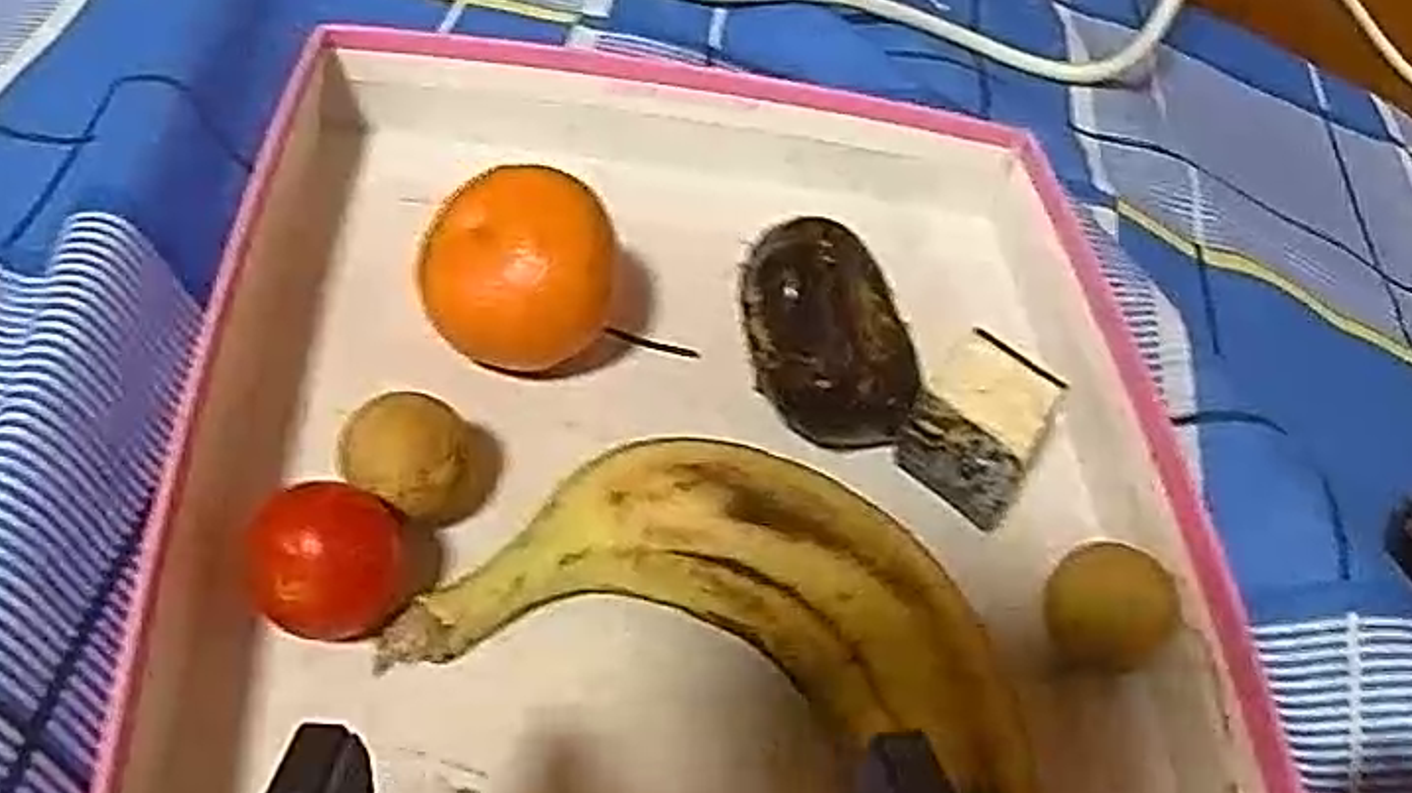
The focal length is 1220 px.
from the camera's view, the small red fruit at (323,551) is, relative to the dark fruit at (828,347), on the left.
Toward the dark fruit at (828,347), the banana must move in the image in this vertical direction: up.
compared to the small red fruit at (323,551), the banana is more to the right in this shot.
